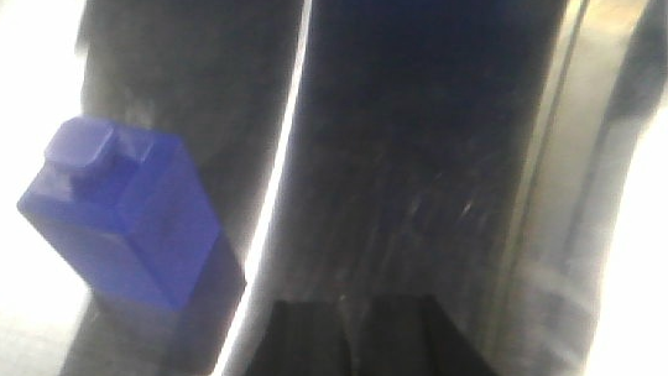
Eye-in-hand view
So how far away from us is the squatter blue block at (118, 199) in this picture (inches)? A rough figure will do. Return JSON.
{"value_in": 9}

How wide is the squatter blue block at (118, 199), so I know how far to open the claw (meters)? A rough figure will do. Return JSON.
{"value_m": 0.08}

